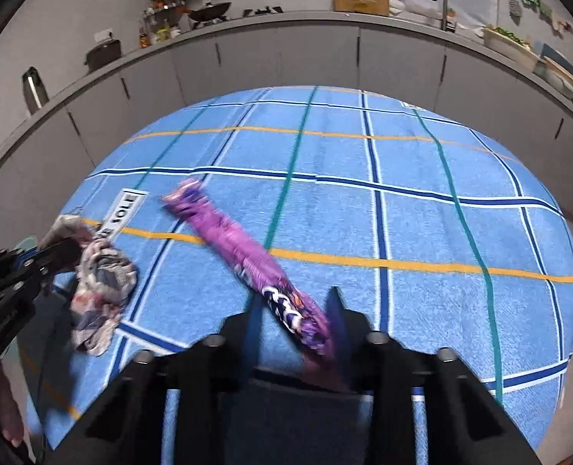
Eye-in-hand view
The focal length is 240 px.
Is the purple wrapper at (233, 249) set back farther from the camera than the spot at pixel (277, 385)?
=> yes
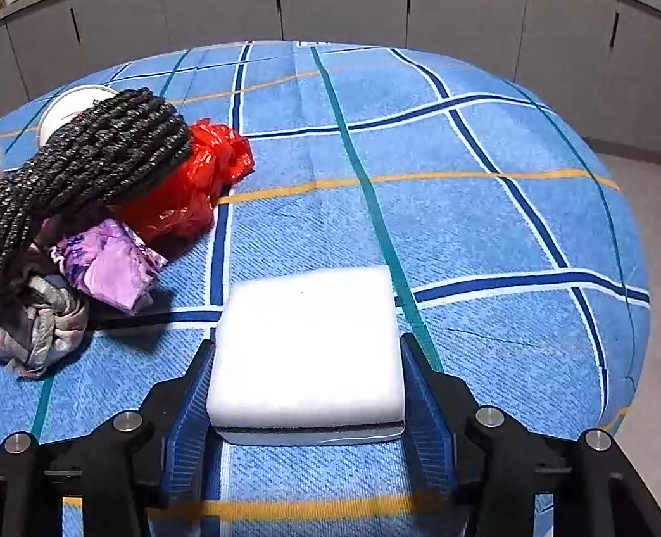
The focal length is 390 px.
Is the white foam block at (306, 313) set back farther from the camera than the spot at pixel (92, 61)?
=> no
